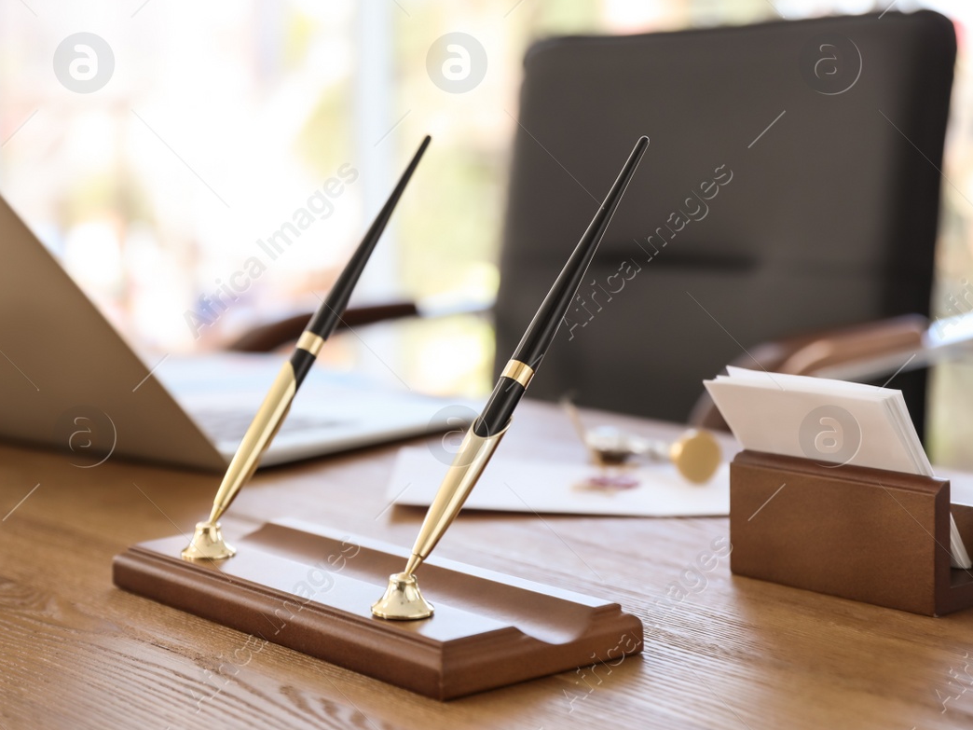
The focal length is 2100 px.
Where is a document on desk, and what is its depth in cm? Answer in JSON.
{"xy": [561, 487], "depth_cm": 90.6}
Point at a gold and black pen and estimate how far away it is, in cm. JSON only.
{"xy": [500, 405], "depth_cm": 68.5}
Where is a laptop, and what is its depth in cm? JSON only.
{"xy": [2, 324], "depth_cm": 96.2}
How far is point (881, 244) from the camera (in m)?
1.242
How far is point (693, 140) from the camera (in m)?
1.339
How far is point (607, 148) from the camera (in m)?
1.382
